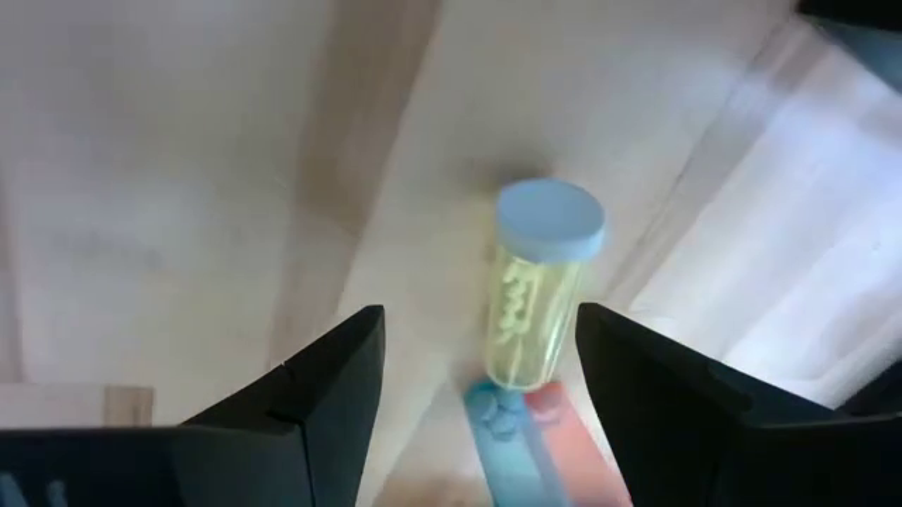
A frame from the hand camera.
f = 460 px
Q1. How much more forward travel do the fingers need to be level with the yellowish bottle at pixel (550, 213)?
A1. 8 mm

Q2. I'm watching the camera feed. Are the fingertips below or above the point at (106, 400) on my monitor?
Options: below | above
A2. above

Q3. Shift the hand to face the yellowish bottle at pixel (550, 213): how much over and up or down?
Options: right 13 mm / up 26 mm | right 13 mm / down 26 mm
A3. right 13 mm / up 26 mm

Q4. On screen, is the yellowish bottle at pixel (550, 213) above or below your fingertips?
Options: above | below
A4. above

